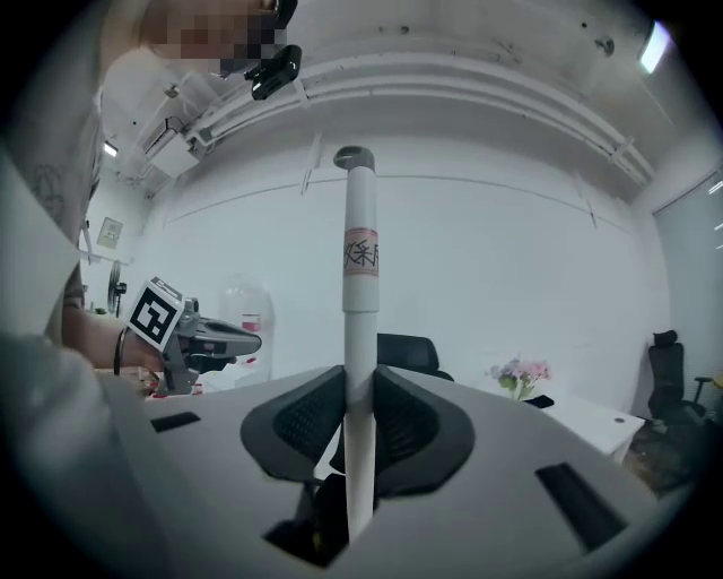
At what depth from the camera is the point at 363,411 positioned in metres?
0.101

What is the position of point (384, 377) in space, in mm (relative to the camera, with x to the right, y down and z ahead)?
(13, 55, 95)

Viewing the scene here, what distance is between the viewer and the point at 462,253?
86.0cm

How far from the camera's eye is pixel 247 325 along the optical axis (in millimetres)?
802

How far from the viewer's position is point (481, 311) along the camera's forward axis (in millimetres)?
793

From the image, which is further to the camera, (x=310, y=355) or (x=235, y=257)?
(x=235, y=257)

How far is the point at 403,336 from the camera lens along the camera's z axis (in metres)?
0.812

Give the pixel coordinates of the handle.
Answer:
(359,259)

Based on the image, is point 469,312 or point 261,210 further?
point 261,210

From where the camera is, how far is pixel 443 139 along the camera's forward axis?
40.29 inches

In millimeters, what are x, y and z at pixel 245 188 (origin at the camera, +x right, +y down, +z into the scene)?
(-1069, -886, 1256)

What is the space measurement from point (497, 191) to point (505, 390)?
4.027 feet

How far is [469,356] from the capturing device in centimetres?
76.6

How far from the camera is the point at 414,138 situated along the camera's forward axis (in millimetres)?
1062

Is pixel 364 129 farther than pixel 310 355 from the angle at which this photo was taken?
Yes

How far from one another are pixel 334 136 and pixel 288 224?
36.46 inches

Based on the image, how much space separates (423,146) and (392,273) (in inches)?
40.36

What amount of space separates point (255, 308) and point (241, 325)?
0.413 feet
